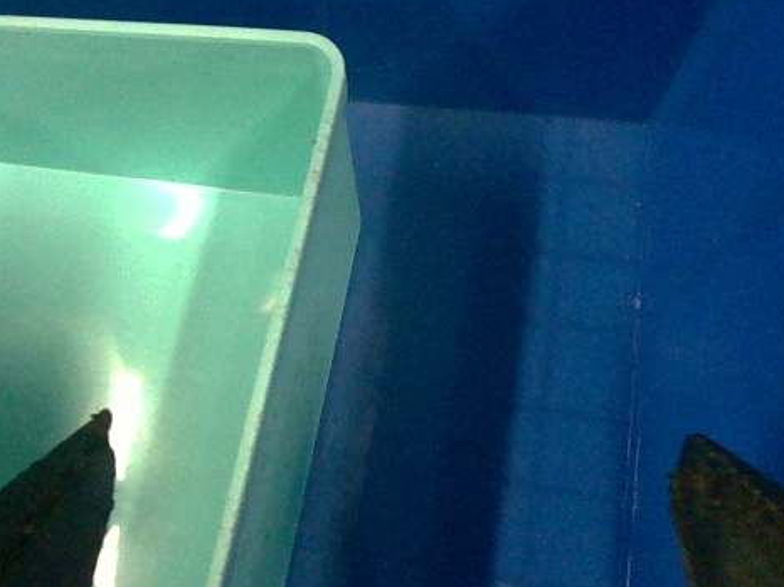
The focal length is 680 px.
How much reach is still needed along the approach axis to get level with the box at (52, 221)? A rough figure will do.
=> ~20cm.
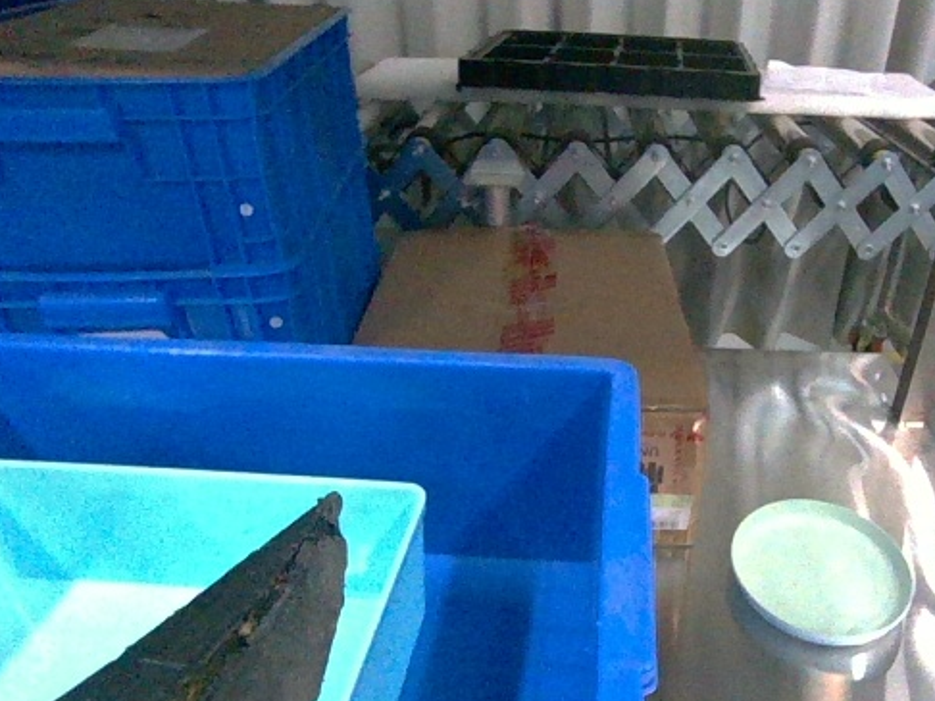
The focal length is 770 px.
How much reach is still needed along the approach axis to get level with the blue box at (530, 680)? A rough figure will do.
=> ~25cm.
